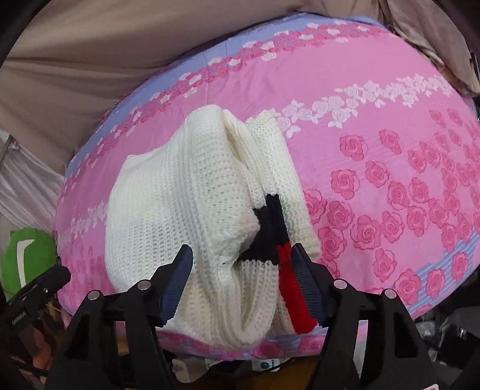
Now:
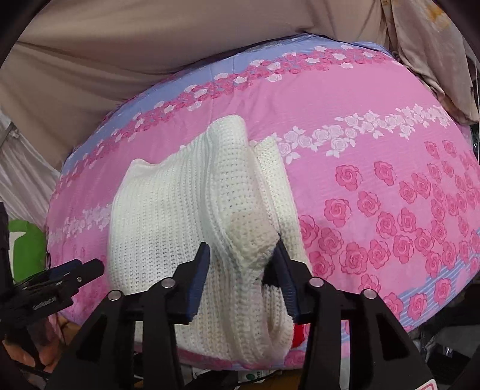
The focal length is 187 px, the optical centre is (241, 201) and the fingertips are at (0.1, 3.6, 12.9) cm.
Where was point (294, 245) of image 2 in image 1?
[300, 220]
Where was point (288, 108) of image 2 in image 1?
[284, 83]
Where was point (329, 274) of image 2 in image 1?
[341, 250]
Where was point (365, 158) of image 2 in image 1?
[369, 127]
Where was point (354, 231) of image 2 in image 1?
[365, 203]
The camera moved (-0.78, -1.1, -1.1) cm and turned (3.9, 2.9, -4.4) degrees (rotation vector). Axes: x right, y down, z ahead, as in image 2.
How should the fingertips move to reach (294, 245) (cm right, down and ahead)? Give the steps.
Match in image 1: (300, 220)
Lens distortion: small
Without the rotation = (300, 220) rotated by (-3.9, -2.9, 4.4) degrees = (288, 237)
Parallax in y = 237 − 245 = -8 px, too small to triangulate
Depth ≈ 16.5 cm
Right of the camera ≈ 5.0 cm
Down from the camera ≈ 4.1 cm
From the fingertips = (right, down, depth) − fingertips = (5.0, 4.1, 16.5) − (0.1, 3.6, 12.9) = (4.9, 0.5, 3.6) cm
Between the fingers? no
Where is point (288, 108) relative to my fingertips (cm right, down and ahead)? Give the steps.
Match in image 1: (284, 83)
Lens distortion: too large to triangulate
Depth ≈ 28.6 cm
Right of the camera ≈ 8.1 cm
Down from the camera ≈ -16.2 cm
From the fingertips = (right, down, depth) − fingertips = (8.1, -16.2, 28.6) − (0.1, 3.6, 12.9) = (8.0, -19.8, 15.7) cm
Between the fingers? no
